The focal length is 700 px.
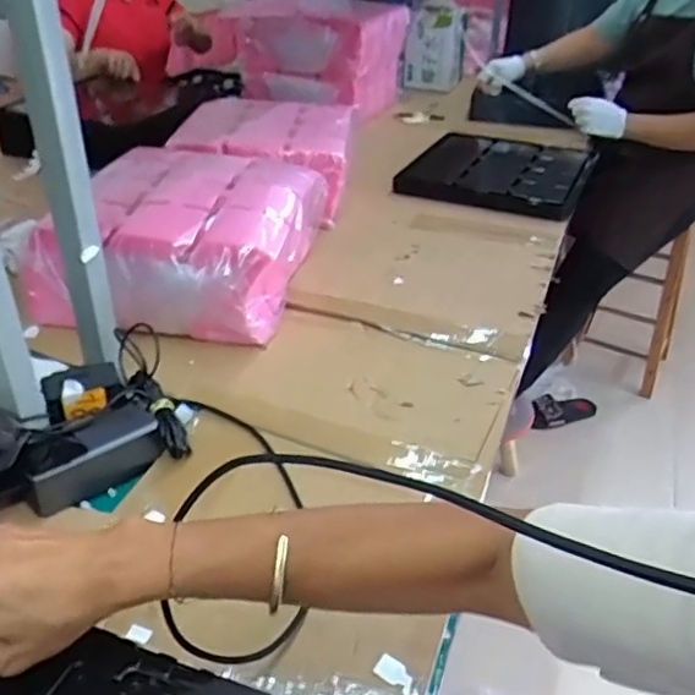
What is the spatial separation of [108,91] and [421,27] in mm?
862

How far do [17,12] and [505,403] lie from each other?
0.600 metres

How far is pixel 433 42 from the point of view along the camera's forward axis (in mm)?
1909

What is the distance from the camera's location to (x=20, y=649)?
0.375 meters

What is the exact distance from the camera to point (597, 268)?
1.727 meters

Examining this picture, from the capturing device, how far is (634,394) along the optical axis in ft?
6.683

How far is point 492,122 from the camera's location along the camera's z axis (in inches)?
66.60

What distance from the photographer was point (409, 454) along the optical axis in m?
0.722

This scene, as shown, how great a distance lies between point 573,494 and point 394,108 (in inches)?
46.00

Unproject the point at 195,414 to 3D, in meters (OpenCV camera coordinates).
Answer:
(-0.166, 0.073, 0.760)

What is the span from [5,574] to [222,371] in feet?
1.505

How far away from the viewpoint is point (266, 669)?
0.520 metres

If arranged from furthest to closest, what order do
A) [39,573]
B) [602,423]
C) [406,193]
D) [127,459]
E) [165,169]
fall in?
1. [602,423]
2. [406,193]
3. [165,169]
4. [127,459]
5. [39,573]

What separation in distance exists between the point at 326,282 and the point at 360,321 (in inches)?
4.33

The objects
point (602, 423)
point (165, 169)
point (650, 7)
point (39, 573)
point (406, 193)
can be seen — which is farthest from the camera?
point (602, 423)

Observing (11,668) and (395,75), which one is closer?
(11,668)

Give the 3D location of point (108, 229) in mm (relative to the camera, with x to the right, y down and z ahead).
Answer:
(-285, -141, 831)

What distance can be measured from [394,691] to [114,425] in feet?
1.168

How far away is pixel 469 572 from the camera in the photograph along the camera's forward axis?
41.6 cm

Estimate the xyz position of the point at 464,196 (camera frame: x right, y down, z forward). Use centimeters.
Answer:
(21.7, -28.1, 129.6)

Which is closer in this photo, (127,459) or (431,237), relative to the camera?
(127,459)

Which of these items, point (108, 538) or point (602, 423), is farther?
point (602, 423)

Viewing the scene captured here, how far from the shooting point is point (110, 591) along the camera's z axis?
0.378 metres
